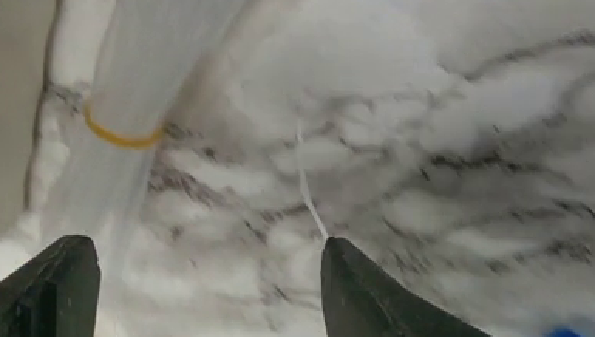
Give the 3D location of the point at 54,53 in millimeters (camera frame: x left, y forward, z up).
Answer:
(82, 218, 39)

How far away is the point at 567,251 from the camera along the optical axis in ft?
0.499

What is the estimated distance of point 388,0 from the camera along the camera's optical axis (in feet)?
0.500

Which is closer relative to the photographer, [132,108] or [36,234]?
[132,108]

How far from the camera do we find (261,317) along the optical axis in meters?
0.213

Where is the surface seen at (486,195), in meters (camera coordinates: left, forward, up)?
(-0.042, 0.157, -0.006)

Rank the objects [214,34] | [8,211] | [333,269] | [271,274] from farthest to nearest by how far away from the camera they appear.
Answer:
[8,211] > [271,274] > [214,34] > [333,269]

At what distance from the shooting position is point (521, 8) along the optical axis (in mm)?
139

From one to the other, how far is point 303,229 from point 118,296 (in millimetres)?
99

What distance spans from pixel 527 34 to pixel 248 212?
0.308 feet

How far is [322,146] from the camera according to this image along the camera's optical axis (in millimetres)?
176

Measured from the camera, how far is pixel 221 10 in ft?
0.572

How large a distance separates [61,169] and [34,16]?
63mm

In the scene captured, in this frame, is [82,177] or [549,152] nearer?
[549,152]

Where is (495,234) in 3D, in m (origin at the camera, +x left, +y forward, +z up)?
(-0.045, 0.160, -0.015)

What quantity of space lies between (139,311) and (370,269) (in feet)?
0.492

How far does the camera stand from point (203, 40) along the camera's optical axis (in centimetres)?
18.2

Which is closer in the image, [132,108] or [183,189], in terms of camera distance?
[132,108]

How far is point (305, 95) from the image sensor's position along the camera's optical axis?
0.173m

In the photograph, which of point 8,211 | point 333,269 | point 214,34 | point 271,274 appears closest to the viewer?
point 333,269

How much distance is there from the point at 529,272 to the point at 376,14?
0.225 feet

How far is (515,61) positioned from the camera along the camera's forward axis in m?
0.143
